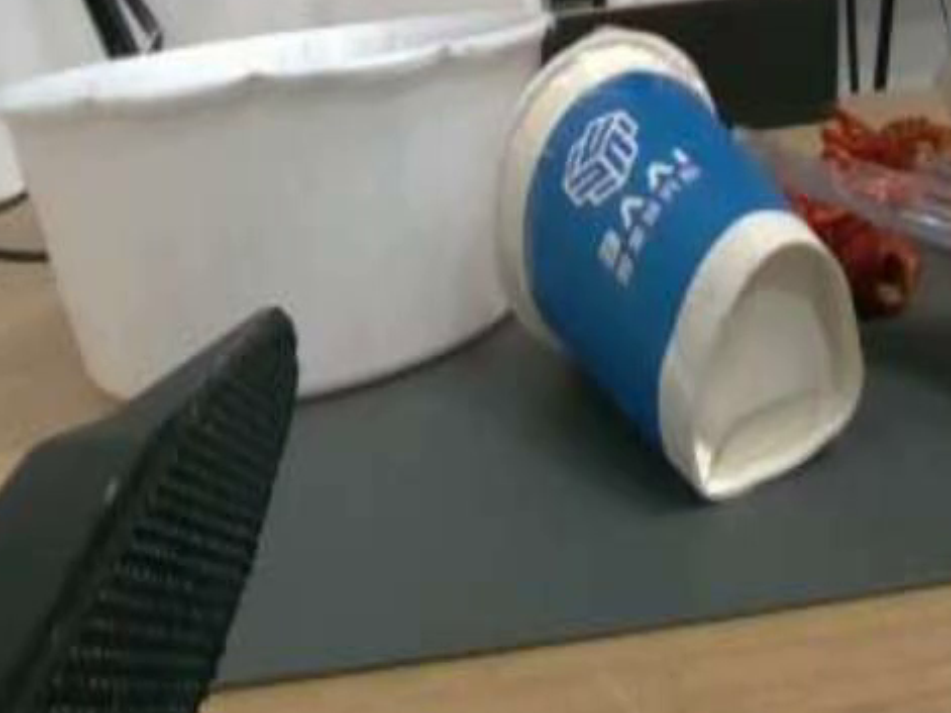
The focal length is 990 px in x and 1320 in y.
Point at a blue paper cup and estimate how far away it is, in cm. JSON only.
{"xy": [657, 257], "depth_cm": 26.0}
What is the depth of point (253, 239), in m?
0.33
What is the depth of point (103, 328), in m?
0.35
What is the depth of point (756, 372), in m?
0.26
